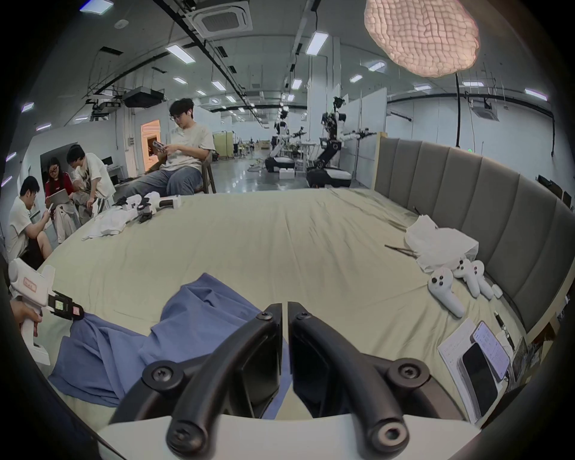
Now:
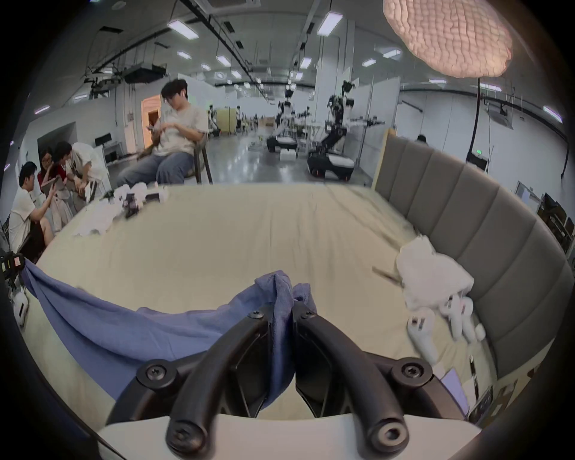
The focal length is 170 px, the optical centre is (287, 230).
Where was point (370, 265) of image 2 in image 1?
[383, 243]
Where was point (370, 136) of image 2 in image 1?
[364, 148]
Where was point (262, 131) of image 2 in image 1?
[258, 155]
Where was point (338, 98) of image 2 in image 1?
[331, 114]
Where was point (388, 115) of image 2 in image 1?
[379, 127]
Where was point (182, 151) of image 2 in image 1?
[190, 166]
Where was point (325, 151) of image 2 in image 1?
[322, 166]
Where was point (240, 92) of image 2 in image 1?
[235, 116]
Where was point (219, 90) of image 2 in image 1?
[215, 115]
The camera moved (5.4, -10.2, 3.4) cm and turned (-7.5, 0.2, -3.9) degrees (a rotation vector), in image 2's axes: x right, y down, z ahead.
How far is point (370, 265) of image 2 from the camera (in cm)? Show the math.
In image 1: (383, 243)
Lens distortion: too large to triangulate
Depth by eye ≈ 43.8 cm
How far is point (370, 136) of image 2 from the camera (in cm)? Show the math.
In image 1: (364, 148)
Lens distortion: too large to triangulate
Depth by eye ≈ 245.8 cm
